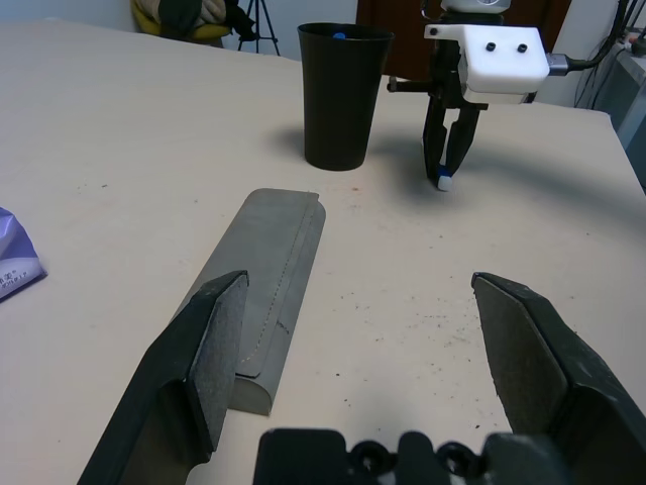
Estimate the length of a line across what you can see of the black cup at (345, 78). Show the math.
Actual size ≈ 13.2 cm
Edges: (345, 24), (345, 169)
Apparent size = 169 - 24 = 145 px
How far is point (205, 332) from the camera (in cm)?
8.5
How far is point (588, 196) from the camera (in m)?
0.363
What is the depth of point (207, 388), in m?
0.083
